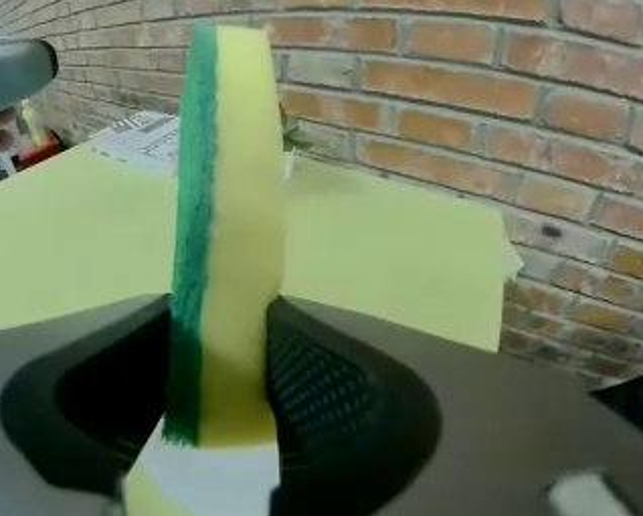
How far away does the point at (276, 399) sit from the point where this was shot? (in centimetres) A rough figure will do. I'd estimate 11 centimetres.
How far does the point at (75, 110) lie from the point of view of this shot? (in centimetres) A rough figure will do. I'd say 83 centimetres.
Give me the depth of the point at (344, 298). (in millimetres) Close to 331 millimetres.
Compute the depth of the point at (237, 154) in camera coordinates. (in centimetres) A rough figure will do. Its depth is about 10 centimetres.
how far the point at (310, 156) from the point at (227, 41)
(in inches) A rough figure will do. Just about 17 inches.
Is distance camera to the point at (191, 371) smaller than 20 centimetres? yes
